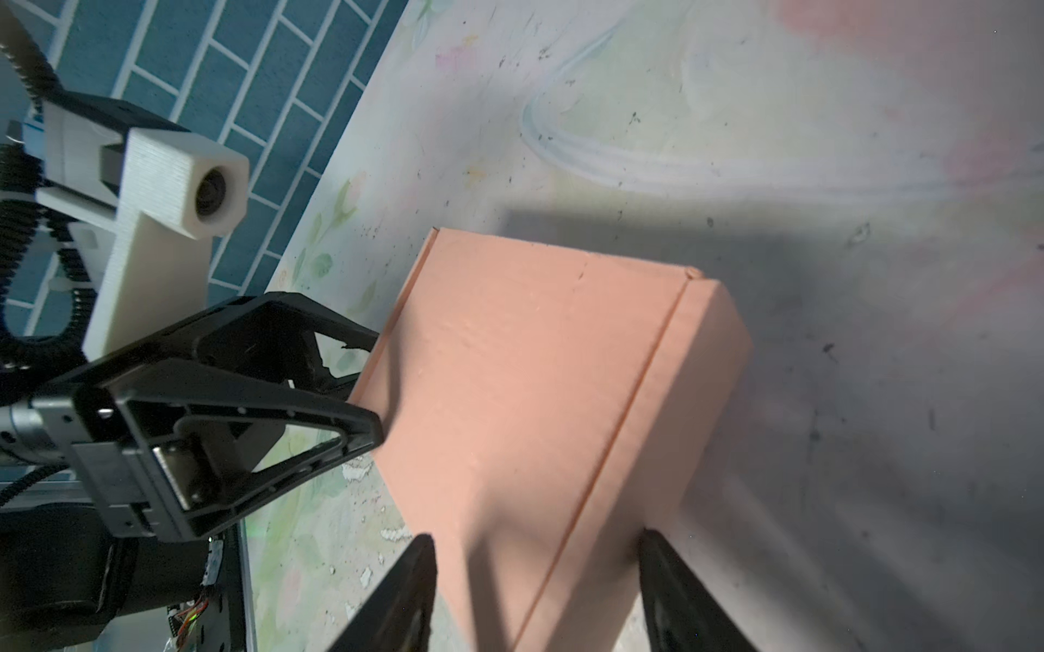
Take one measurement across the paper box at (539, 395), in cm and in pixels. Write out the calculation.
Actual span ≈ 10.1 cm
Opposite edges: (447, 601), (603, 255)
Span in pixels = √((603 − 447)² + (601 − 255)²) = 380 px
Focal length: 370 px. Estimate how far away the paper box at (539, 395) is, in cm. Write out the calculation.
Depth = focal length × actual span ÷ span in pixels = 370 × 10.1 ÷ 380 = 9.8 cm
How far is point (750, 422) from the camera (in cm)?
12.8
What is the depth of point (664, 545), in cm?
8.6
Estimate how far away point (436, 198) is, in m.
0.286
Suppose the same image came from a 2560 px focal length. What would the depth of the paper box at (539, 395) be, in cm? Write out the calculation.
Depth = focal length × actual span ÷ span in pixels = 2560 × 10.1 ÷ 380 = 68.0 cm
